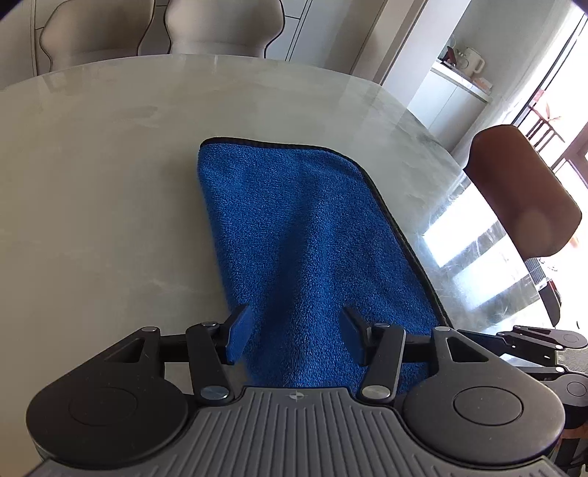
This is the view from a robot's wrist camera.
The surface at (484, 193): less than 100 cm from camera? (yes/no)
Answer:
yes
What distance separates the surface at (223, 39) from the surface at (334, 180)? (in centimeters)
Answer:
about 92.7 cm
camera to the surface at (223, 39) distance pls
(in centimeters)
Answer:
about 78.3 cm
Determine whether the surface at (384, 421) is located at a distance greater than 3 cm from the camera. (yes/no)
Answer:
yes
